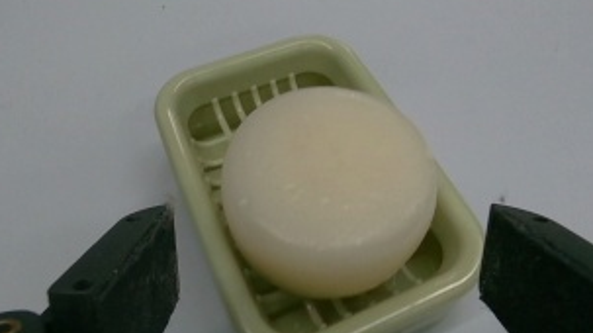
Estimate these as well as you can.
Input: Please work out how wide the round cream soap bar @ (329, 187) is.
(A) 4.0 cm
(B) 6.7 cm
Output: B
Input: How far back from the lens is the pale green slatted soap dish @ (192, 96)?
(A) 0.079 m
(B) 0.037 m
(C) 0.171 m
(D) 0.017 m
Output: C
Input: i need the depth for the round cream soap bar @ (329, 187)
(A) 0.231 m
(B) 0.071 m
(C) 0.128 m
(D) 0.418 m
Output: C
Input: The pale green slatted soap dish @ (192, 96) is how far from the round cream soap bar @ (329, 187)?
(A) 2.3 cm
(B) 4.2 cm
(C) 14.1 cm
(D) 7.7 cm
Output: D
